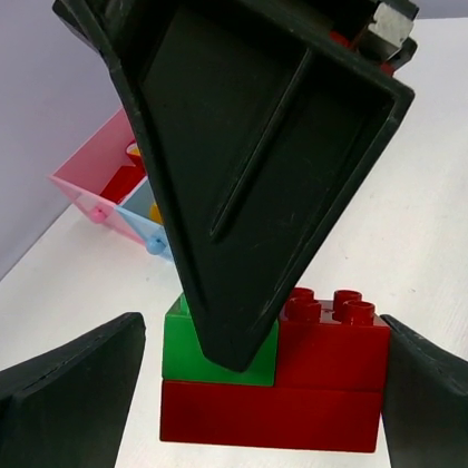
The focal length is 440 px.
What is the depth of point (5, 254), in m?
0.584
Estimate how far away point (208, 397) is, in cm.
12.3
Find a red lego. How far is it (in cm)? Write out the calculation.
Position in the image: (201, 412)
Endpoints: (160, 411), (377, 423)
Apparent size = √((377 − 160)² + (423 − 411)²) = 217 px
True size ≈ 6.2 cm
Distance = focal length × true size / apparent size = 440 × 6.2 / 217 = 12.6 cm
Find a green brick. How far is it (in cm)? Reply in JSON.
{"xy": [186, 362], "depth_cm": 12.1}
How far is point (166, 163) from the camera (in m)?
0.098
